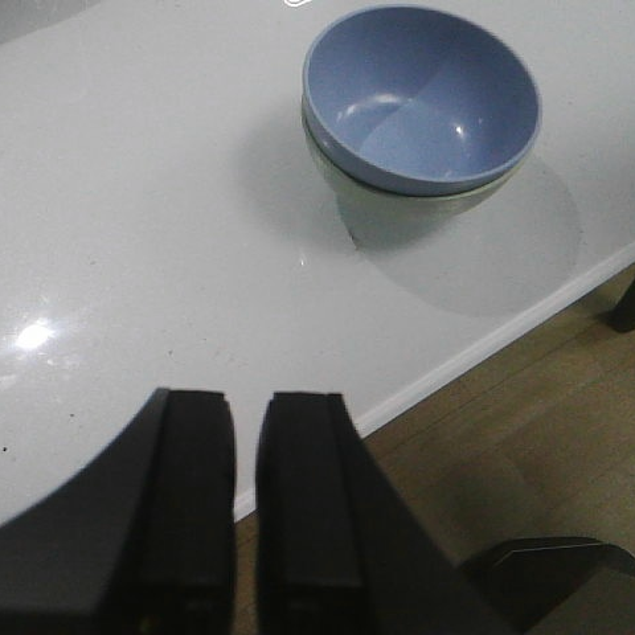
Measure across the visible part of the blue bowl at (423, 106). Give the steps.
Physical span ≈ 13.0 cm
Edge pixels: (303, 100), (539, 100)
Span in pixels = 539 - 303 = 236 px
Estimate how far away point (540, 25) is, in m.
0.48
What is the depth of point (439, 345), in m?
0.36
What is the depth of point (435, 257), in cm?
38.7
